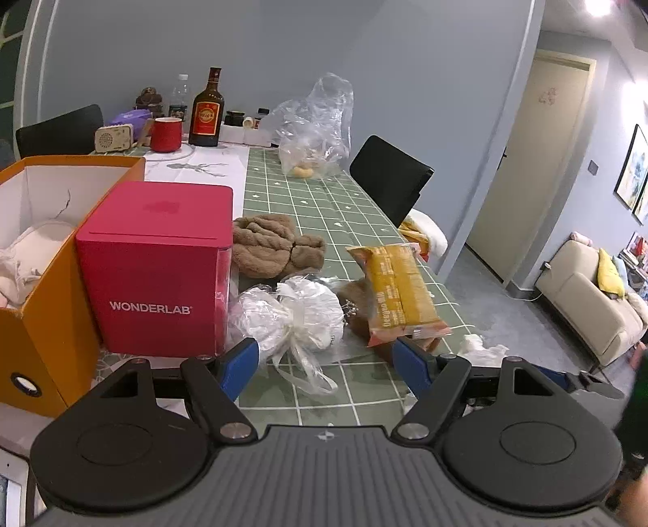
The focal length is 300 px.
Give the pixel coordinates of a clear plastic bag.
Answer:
(313, 126)

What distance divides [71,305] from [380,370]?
0.921ft

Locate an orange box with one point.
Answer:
(36, 291)

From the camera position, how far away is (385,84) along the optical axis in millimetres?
1004

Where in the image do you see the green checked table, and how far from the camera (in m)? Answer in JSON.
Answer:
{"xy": [325, 202], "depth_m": 0.634}

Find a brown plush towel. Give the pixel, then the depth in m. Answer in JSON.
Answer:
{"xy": [276, 245], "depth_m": 0.342}

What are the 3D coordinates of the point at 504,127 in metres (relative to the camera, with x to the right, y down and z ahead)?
(0.903, -0.725, 1.205)

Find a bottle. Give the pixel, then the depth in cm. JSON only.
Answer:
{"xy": [206, 114], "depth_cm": 76.9}

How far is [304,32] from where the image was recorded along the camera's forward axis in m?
0.82

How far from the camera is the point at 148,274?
0.19m

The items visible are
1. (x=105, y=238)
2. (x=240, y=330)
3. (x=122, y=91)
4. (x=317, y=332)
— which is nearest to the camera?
(x=105, y=238)

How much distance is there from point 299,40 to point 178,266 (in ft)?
3.39

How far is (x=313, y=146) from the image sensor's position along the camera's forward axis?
2.324 feet

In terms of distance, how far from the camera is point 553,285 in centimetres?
198.7

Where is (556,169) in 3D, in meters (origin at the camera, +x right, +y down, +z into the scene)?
(1.837, -0.812, 1.786)

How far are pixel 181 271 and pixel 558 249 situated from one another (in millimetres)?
2755

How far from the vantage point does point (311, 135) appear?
0.70m

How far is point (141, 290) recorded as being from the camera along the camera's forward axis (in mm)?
191

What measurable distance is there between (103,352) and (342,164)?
0.68 metres

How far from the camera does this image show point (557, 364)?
5.122 feet

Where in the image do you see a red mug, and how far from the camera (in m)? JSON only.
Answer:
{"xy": [165, 134], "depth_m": 0.673}

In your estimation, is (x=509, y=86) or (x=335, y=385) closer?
(x=335, y=385)

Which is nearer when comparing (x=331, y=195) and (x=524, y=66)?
(x=331, y=195)
